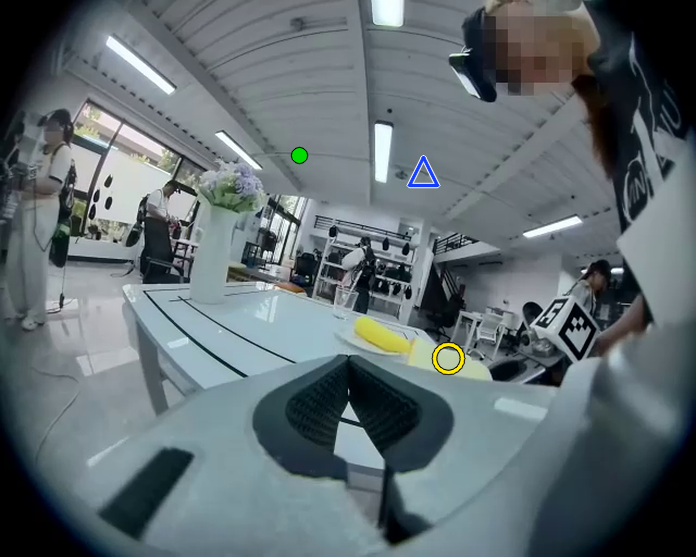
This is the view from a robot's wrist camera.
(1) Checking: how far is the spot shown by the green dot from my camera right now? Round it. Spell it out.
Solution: Nine feet
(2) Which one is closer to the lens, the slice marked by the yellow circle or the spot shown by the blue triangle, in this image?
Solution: The slice marked by the yellow circle
